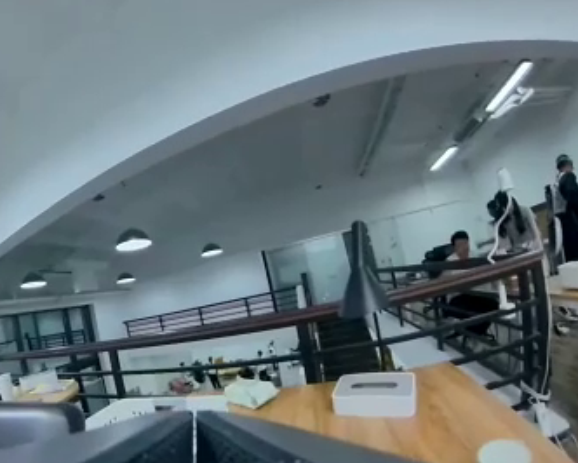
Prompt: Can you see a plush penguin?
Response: No

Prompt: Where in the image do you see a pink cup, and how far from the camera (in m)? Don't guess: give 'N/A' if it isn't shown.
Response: N/A

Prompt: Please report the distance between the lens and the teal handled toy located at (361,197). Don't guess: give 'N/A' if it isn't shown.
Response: N/A

